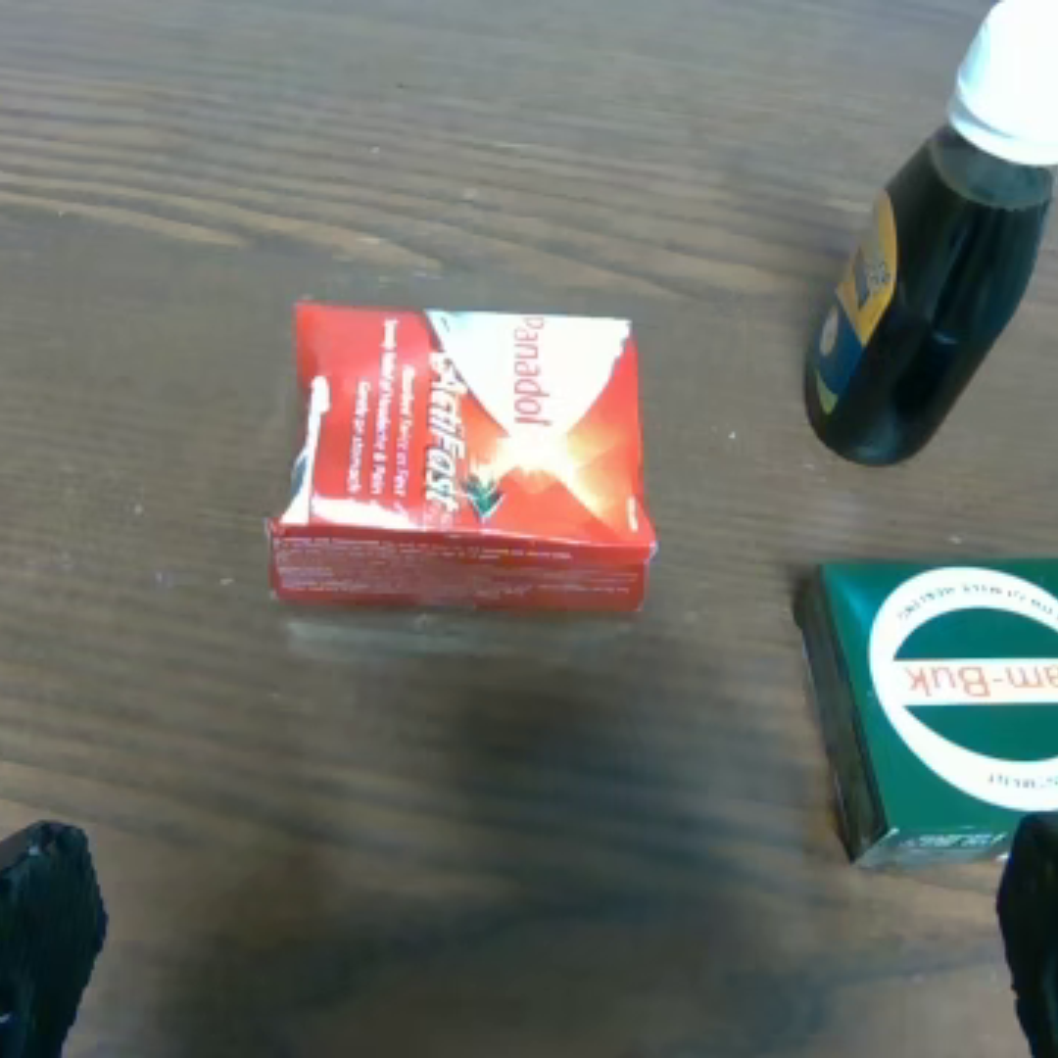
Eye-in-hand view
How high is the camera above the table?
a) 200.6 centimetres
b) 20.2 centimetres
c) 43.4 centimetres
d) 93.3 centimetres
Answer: b
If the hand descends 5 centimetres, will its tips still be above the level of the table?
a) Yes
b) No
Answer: a
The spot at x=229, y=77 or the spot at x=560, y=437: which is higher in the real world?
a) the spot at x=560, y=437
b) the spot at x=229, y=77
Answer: a
